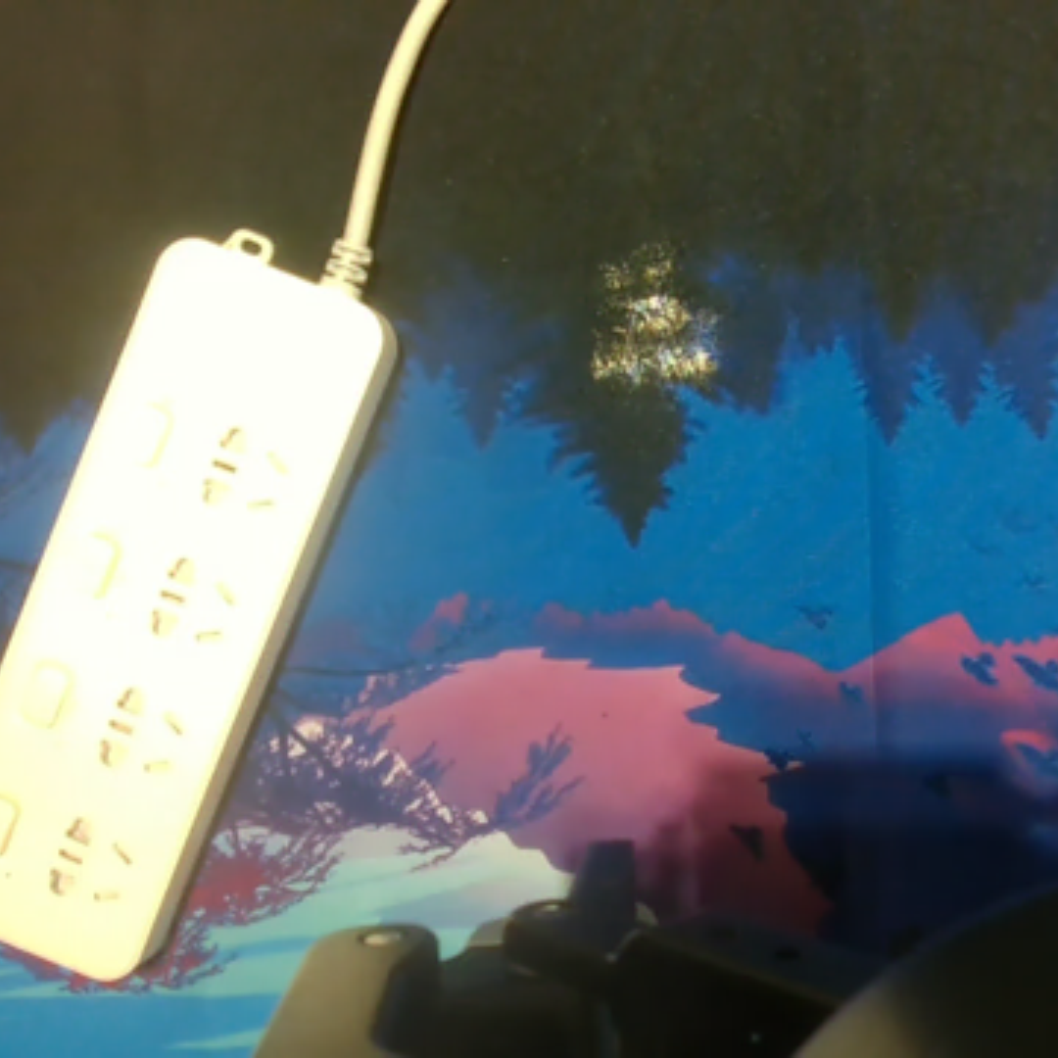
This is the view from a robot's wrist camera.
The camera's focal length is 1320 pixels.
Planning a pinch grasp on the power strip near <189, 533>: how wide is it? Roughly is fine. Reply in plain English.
The power strip near <189, 533> is approximately 74 mm in width.
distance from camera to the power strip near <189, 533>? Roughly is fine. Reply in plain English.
The range from the camera to the power strip near <189, 533> is 399 mm.
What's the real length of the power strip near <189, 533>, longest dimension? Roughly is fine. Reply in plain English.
The length of the power strip near <189, 533> is about 218 mm.
